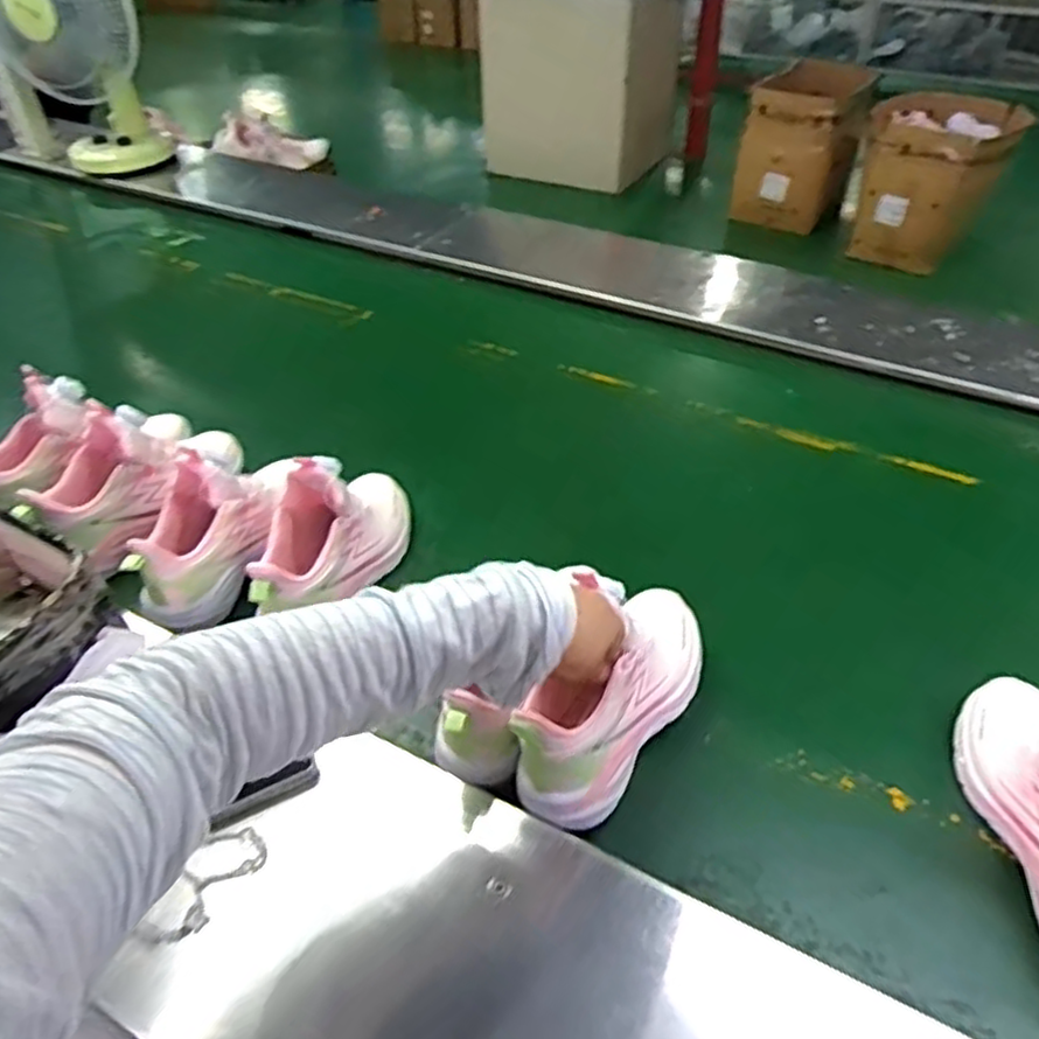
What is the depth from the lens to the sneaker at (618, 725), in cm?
62.3
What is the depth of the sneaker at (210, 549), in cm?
75.8
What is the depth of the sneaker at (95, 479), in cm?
83.1
